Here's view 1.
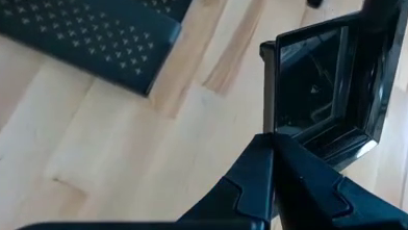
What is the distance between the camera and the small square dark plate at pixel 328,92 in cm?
Approx. 12.0 centimeters
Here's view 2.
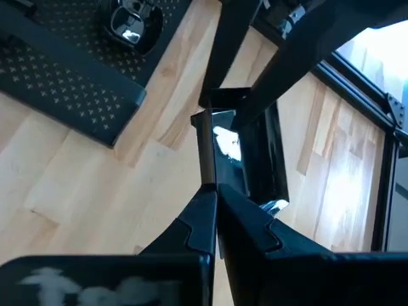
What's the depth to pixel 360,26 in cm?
Approx. 9.0 centimeters
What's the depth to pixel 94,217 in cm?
Approx. 31.6 centimeters
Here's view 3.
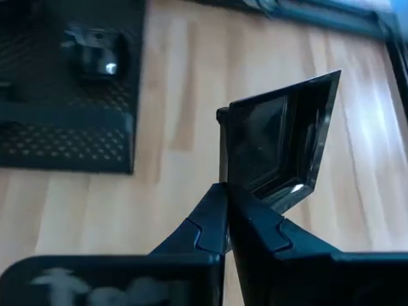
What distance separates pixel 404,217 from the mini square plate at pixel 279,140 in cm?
Approx. 43.9 centimeters
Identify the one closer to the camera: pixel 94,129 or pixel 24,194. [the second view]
Pixel 24,194
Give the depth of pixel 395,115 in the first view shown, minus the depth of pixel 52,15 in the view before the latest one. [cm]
10.4 centimeters
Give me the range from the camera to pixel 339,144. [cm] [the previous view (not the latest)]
Approx. 53.5 centimeters
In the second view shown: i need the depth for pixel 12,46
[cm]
Approx. 31.1 centimeters
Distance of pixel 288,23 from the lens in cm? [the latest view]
Approx. 52.5 centimeters
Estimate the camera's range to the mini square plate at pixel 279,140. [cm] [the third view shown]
Approx. 12.7 centimeters
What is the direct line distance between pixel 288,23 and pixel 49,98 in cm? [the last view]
Approx. 43.6 centimeters
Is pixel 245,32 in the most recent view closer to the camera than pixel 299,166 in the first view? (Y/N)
N
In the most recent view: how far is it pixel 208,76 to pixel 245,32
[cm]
Approx. 12.4 centimeters
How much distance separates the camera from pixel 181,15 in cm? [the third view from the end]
Approx. 38.2 centimeters
